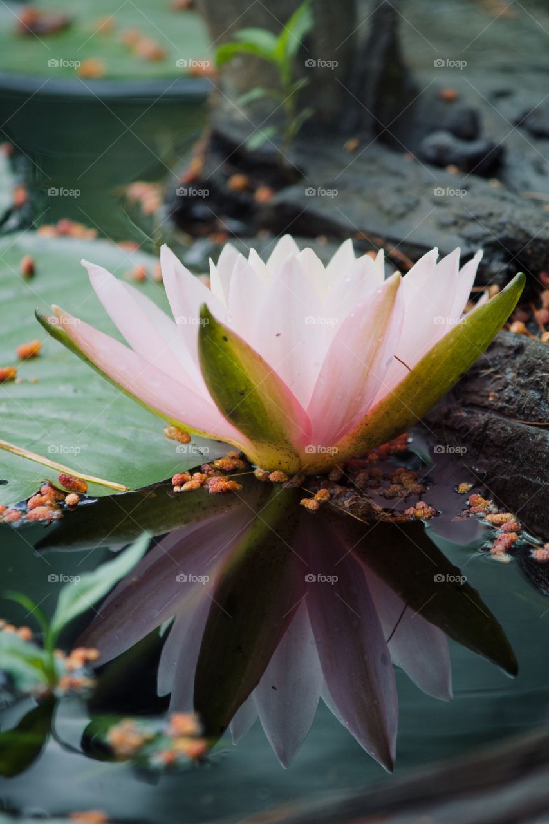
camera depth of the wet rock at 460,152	43.7 centimeters.
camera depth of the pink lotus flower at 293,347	25.9 centimeters.
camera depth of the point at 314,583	25.1 centimeters.
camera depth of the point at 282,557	26.0 centimeters.
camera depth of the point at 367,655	23.0 centimeters.
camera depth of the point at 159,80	60.9 centimeters.
